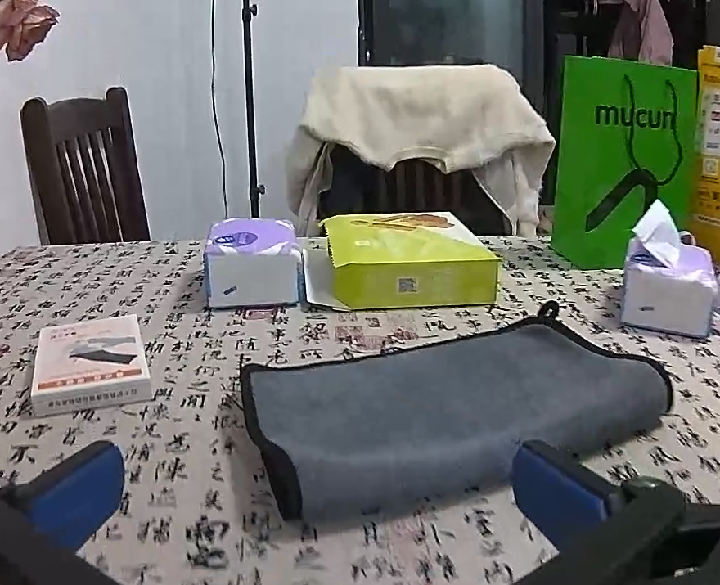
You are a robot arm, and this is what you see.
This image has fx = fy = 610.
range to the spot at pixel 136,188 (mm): 1318
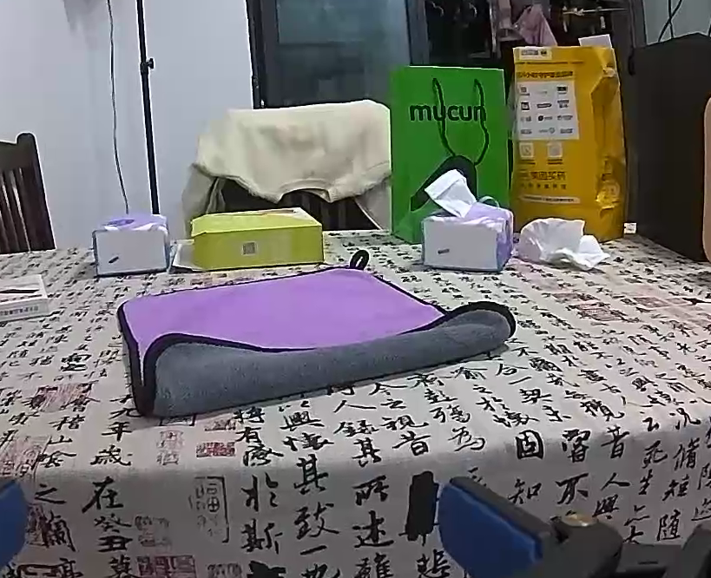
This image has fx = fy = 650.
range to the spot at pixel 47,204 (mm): 1512
